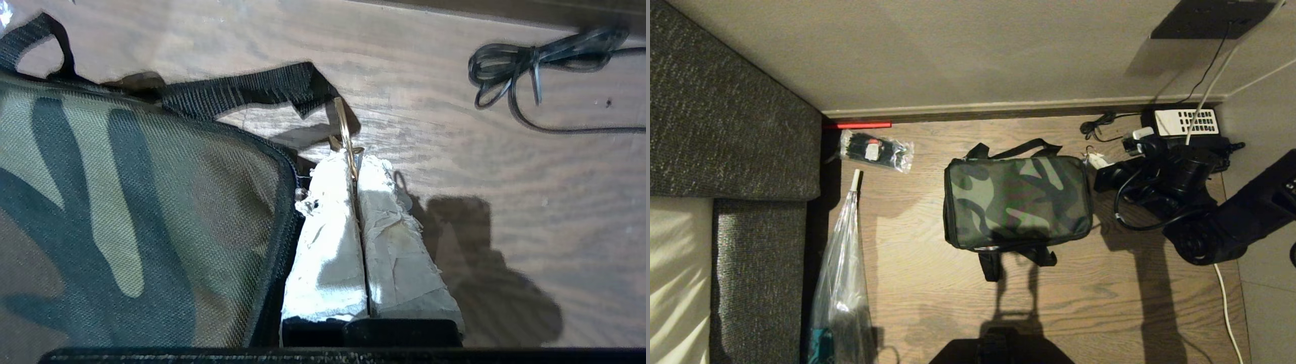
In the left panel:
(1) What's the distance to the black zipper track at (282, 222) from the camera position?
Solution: Approx. 5.5 inches
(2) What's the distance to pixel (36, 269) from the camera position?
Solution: Approx. 5.7 inches
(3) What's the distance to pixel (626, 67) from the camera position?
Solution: Approx. 10.8 inches
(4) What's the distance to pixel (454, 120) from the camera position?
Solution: Approx. 11.7 inches
